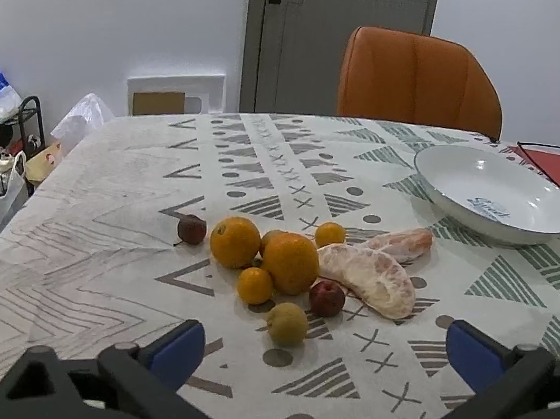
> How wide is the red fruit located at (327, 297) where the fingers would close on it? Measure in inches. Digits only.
1.0
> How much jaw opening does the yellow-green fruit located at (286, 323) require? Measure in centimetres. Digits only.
2.5
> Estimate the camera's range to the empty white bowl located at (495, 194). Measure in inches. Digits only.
18.1
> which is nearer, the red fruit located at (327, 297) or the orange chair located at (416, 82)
red fruit
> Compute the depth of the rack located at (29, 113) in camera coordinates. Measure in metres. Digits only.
1.325
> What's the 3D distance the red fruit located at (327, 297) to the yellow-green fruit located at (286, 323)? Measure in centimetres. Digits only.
3.9
